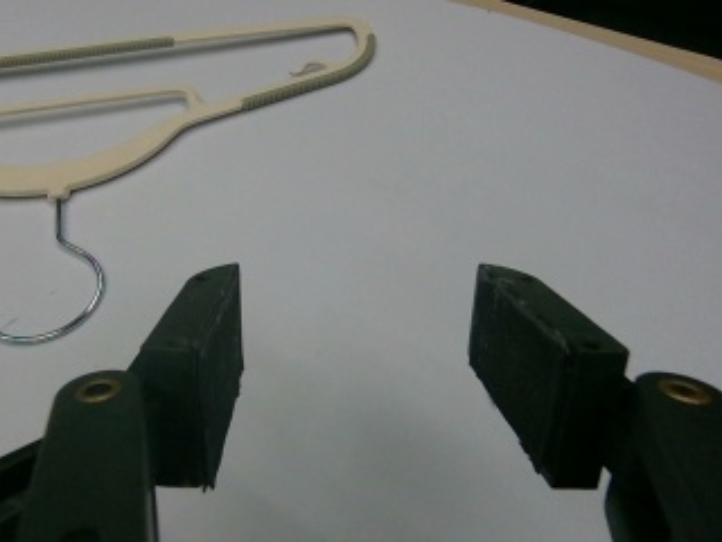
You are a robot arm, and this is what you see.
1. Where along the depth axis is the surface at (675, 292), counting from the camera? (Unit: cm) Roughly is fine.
22 centimetres
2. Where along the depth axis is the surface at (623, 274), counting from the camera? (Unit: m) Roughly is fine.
0.23 metres
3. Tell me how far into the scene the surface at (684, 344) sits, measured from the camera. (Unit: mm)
207 millimetres
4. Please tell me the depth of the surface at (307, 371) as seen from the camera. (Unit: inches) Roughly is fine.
7 inches
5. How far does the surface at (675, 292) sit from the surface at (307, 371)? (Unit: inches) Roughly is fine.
6 inches
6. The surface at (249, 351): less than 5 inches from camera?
no
